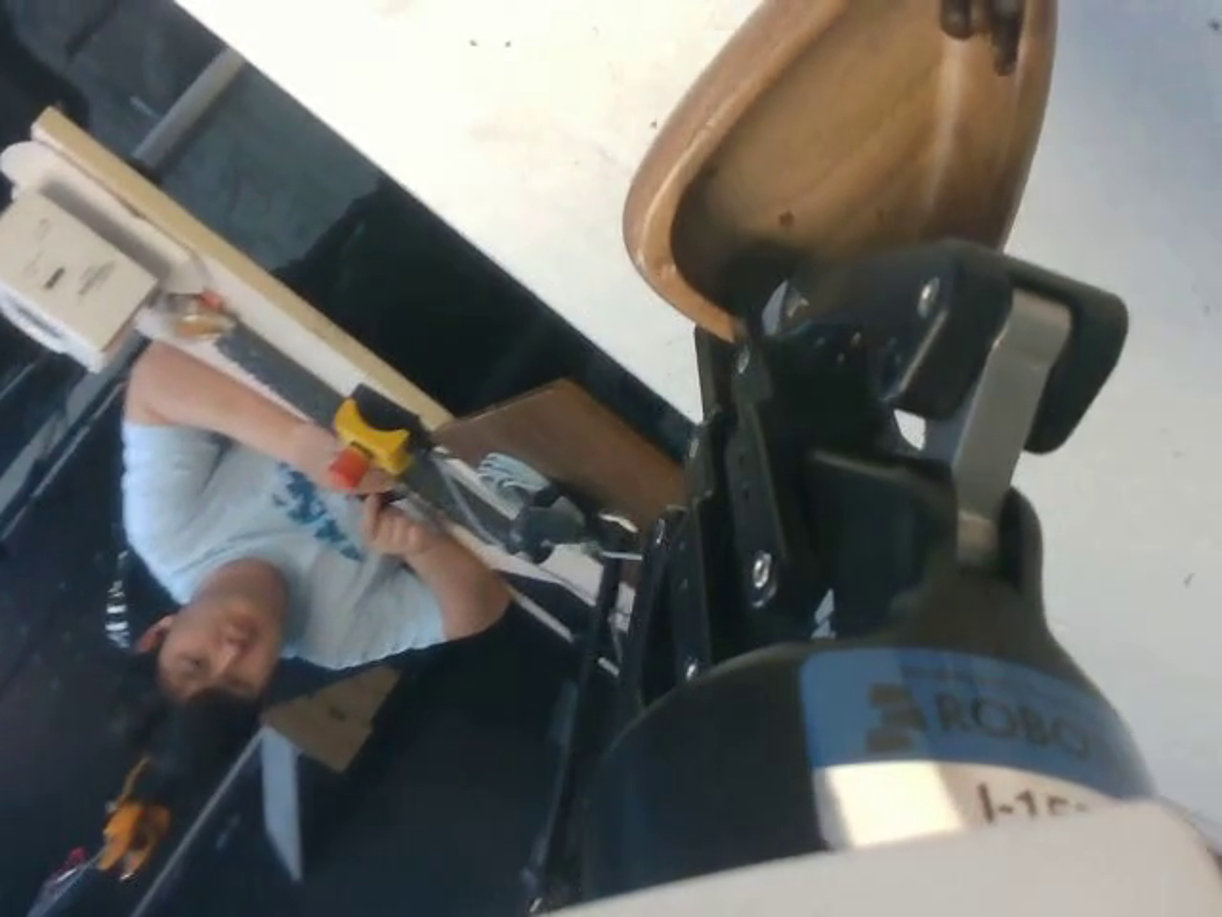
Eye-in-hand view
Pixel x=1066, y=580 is 0.0 cm above the work surface.
